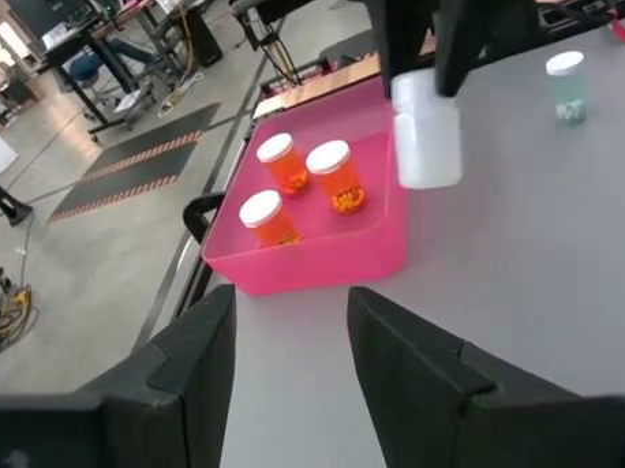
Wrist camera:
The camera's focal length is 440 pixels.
Q: What's the range from the camera to the white cap near column 326, row 158?
A: About 43.8 centimetres
Q: Which way and how far, horizontally and vertically, to line the fingers up with the round cap near column 564, row 64?
A: Right: 25.2 centimetres; up: 5.8 centimetres
Q: How far must the fingertips go to be at the pink bin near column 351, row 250?
A: About 26.4 centimetres
